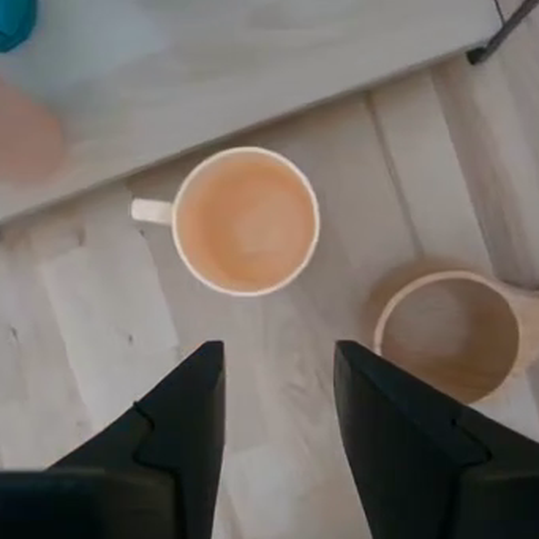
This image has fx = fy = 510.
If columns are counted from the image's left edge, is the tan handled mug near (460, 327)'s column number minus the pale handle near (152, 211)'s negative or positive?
Positive

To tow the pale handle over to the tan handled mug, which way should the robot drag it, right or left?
Right

